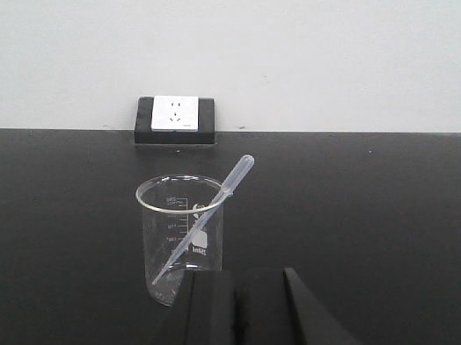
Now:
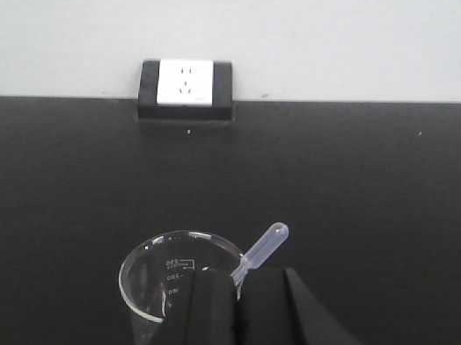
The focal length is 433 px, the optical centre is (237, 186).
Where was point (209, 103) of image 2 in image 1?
[195, 129]
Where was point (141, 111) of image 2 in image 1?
[137, 137]
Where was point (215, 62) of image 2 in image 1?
[200, 98]
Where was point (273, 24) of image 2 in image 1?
[247, 67]
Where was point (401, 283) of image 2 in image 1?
[349, 238]
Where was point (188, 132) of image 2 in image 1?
[178, 151]
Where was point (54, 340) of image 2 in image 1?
[76, 271]
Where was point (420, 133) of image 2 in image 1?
[370, 151]
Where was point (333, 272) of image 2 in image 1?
[296, 232]
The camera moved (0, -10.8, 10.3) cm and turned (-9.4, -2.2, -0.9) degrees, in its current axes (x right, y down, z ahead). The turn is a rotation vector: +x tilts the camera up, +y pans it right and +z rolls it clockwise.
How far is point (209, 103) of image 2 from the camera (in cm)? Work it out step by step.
Same point in image 1: (195, 129)
Lens distortion: small
Corrected for the turn = (195, 129) rotated by (9.4, 2.2, 0.9) degrees = (212, 54)
Shift in y = 54 - 103 = -49 px
Pixels from centre = 54 - 186 = -132 px
Depth = (focal length · move down - pixels from centre · move ahead) / shift = (433 · (-10.8) - (-132) · 10.3) / (-49) = (-4676.4 - (-1359.6)) / (-49) = -3316.8 / (-49) = 67.7 cm
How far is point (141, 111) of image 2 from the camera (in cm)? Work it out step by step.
Same point in image 1: (137, 137)
Lens distortion: small
Corrected for the turn = (137, 137) rotated by (9.4, 2.2, 0.9) degrees = (153, 62)
Shift in y = 62 - 111 = -49 px
Pixels from centre = 62 - 186 = -124 px
Depth = (focal length · move down - pixels from centre · move ahead) / shift = (433 · (-10.8) - (-124) · 10.3) / (-49) = (-4676.4 - (-1277.2)) / (-49) = -3399.2 / (-49) = 69.4 cm
